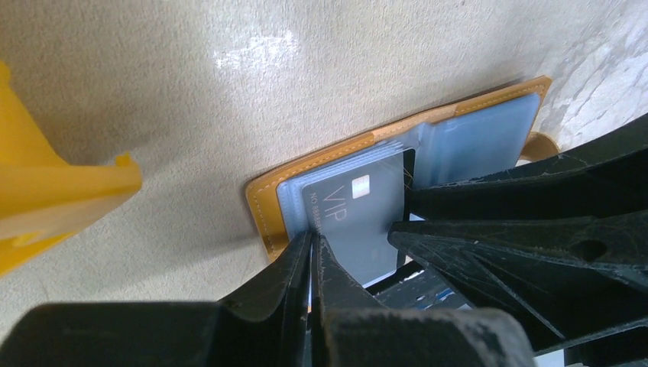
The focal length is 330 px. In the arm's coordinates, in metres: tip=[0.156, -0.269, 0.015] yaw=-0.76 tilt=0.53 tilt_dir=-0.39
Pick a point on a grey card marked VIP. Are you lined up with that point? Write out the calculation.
Grey card marked VIP: pixel (358, 218)
Spot straight below the gripper: (301, 226)
Gap right in the image ≈ 0.025 m
Gap up in the image ≈ 0.003 m
Image right, in the arm's axes = (cos(yaw), sin(yaw)) = (cos(-0.76), sin(-0.76)) = (0.725, -0.689)
Image up, in the arm's axes = (-sin(yaw), cos(yaw)) = (0.689, 0.725)
Move = gap right · image right + gap up · image up = 0.025 · (0.725, -0.689) + 0.003 · (0.689, 0.725) = (0.020, -0.015) m
Goal = tip + move = (0.156, -0.269) + (0.020, -0.015) = (0.176, -0.284) m
Length of the move = √(0.020² + (-0.015)²) = 0.025 m
Lined up (within 0.02 m)? 0.025 ≥ 0.02, so no
